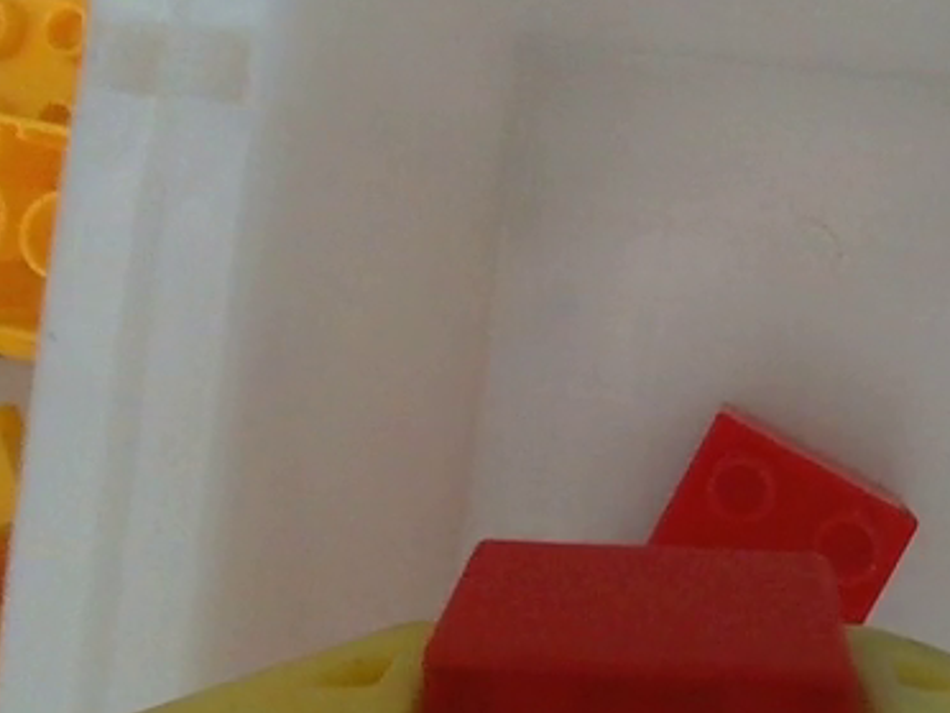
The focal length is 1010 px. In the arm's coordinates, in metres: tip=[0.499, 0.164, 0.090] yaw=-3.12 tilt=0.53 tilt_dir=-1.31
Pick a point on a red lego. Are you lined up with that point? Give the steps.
Red lego: at (754, 491)
Going straight down, the gripper lands at: (643, 673)
Offset right in the picture ≈ 0.009 m
Offset up in the picture ≈ 0.011 m
Picture right, in the arm's axes = (cos(yaw), sin(yaw)) = (cos(-3.12), sin(-3.12)) = (-1.000, -0.022)
Picture up, in the arm's axes = (-sin(yaw), cos(yaw)) = (0.022, -1.000)
Move = offset right × picture right + offset up × picture up = 0.009 × (-1.000, -0.022) + 0.011 × (0.022, -1.000) = (-0.009, -0.011) m
Goal = tip + move = (0.499, 0.164) + (-0.009, -0.011) = (0.490, 0.153) m
Length of the move = √((-0.009)² + (-0.011)²) = 0.014 m
Lined up (within 0.02 m)? 0.014 < 0.02, so yes
